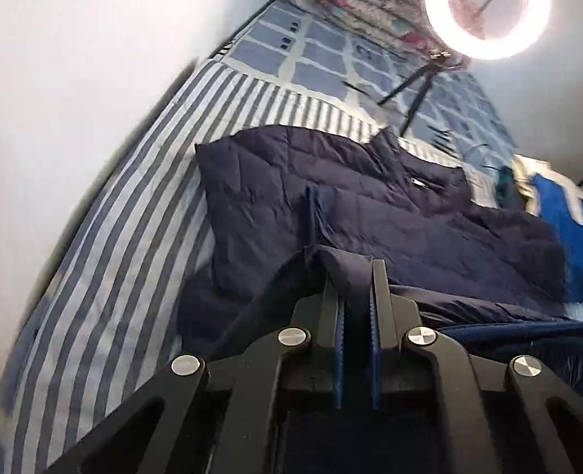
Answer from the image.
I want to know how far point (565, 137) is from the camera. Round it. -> 1.52 m
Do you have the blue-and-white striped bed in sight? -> yes
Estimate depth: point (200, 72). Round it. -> 0.52 m
